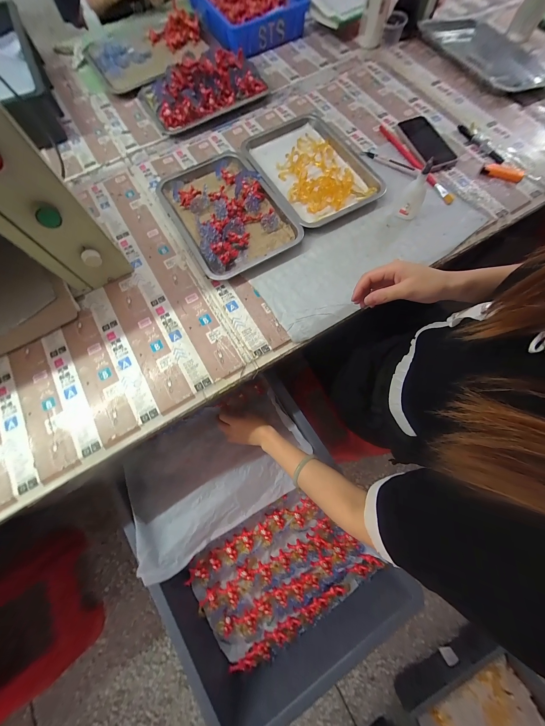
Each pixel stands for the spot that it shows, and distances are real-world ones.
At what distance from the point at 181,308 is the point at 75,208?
195mm

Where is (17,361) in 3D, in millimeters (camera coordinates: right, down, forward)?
(-450, -3, 412)

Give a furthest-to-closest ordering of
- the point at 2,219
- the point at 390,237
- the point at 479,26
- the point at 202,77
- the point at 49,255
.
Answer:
the point at 479,26 → the point at 202,77 → the point at 390,237 → the point at 49,255 → the point at 2,219

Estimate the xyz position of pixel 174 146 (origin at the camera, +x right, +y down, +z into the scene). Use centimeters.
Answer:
(-24.6, -54.2, 58.6)

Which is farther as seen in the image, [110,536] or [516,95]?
[110,536]

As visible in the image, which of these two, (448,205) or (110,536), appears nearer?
(448,205)

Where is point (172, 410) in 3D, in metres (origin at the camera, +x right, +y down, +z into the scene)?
(-0.161, 0.077, 0.379)

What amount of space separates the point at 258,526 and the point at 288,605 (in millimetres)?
163

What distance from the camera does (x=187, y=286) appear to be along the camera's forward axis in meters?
0.45

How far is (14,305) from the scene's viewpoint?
42.9cm

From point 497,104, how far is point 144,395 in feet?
3.50

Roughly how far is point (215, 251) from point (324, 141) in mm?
398

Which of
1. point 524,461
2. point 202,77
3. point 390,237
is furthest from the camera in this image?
point 202,77

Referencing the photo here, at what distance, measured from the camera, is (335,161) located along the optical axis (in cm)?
54.3

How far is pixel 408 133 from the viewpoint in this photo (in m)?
0.56

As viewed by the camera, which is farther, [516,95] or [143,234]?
[516,95]

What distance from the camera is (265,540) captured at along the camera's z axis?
519 mm

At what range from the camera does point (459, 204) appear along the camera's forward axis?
499 millimetres

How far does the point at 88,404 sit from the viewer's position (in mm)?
385

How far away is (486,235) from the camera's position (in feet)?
1.60

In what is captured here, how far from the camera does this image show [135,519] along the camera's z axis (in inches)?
18.75

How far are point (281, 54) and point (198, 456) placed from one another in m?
1.16

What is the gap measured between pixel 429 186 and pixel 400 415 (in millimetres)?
507
